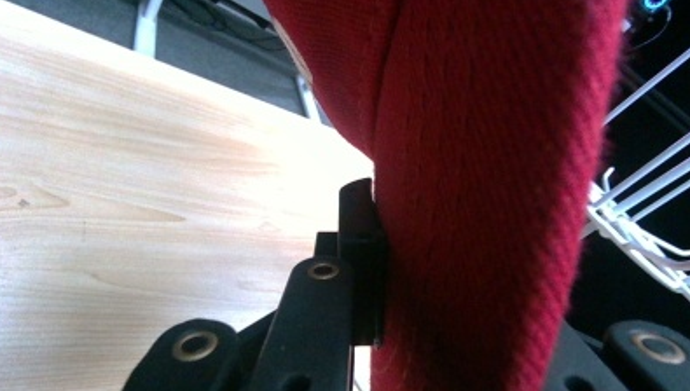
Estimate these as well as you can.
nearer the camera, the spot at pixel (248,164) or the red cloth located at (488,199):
red cloth located at (488,199)
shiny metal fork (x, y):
No shiny metal fork visible.
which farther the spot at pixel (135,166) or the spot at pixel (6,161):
spot at pixel (135,166)
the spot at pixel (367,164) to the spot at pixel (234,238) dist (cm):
26
